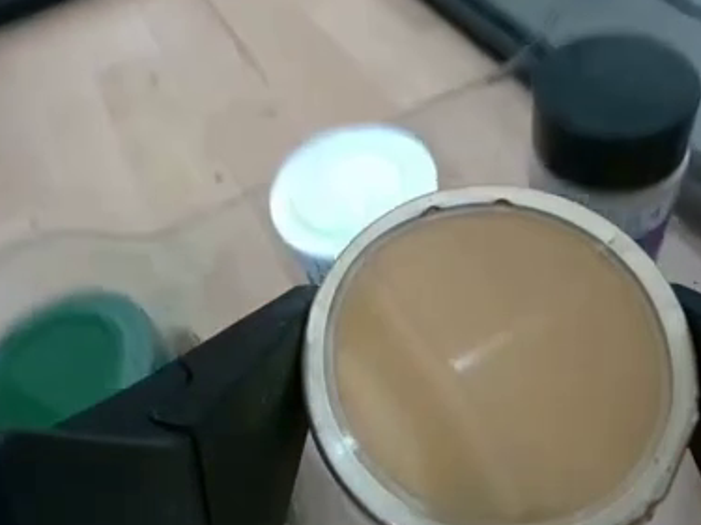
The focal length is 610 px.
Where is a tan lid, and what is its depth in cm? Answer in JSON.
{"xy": [494, 346], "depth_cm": 9.2}
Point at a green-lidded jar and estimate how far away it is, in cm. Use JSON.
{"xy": [62, 361], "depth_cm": 13.7}
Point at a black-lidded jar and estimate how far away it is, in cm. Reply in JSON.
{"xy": [615, 103], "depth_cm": 15.6}
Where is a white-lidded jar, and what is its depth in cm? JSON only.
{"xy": [354, 176], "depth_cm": 15.9}
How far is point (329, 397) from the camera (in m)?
0.09
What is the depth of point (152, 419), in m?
0.06
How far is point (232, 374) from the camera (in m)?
0.07
